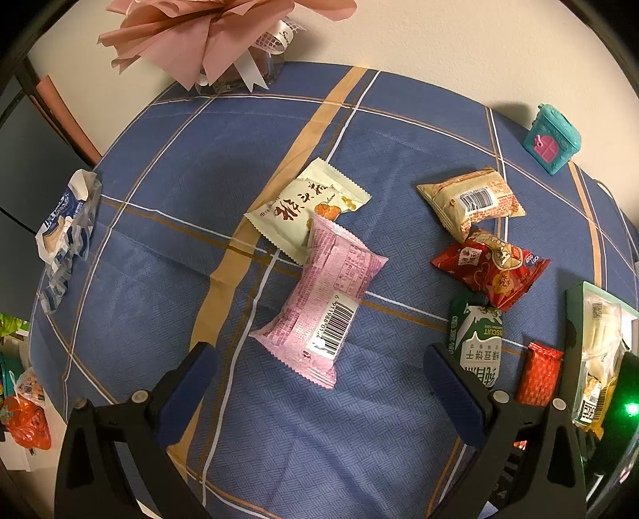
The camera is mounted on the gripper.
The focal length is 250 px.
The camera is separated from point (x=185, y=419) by 6.8cm.
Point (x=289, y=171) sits 22.8cm from the camera.
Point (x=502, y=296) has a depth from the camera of 13.6cm.
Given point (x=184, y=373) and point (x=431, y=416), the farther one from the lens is point (x=431, y=416).
